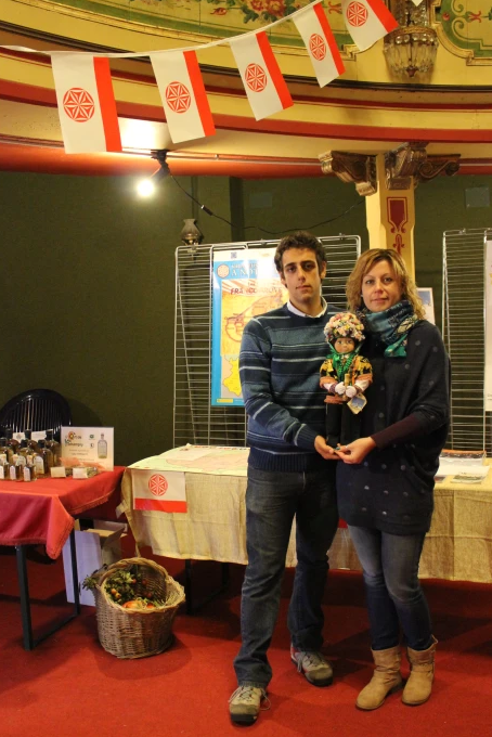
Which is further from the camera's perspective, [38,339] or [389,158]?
[38,339]

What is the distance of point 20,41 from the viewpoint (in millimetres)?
3238

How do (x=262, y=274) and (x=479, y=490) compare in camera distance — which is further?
(x=262, y=274)

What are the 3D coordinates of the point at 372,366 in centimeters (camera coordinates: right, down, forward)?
(41, -1, 217)

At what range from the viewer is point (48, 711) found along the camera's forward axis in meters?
2.35

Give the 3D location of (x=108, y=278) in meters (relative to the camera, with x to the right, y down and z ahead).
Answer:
(-1.05, -0.70, 5.16)

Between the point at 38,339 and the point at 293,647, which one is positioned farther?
the point at 38,339

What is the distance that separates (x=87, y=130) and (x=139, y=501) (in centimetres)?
159

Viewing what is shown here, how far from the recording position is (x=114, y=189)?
5137 millimetres

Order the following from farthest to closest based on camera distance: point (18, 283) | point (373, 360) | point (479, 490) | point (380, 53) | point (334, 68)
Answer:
point (18, 283), point (380, 53), point (334, 68), point (479, 490), point (373, 360)

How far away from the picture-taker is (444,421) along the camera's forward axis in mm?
2095

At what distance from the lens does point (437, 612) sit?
3.13 metres

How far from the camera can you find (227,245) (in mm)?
3481

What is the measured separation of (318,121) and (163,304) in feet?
6.19

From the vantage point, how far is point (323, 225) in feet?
17.5

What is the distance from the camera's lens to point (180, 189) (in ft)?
17.0

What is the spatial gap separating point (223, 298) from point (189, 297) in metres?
1.61

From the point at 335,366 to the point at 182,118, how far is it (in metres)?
1.30

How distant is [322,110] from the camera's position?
3949mm

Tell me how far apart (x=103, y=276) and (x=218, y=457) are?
2.41 meters

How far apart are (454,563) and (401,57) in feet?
9.34

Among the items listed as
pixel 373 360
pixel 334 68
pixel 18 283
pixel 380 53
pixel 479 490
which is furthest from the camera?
pixel 18 283

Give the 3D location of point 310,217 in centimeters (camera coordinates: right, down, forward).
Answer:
(51, -120, 537)
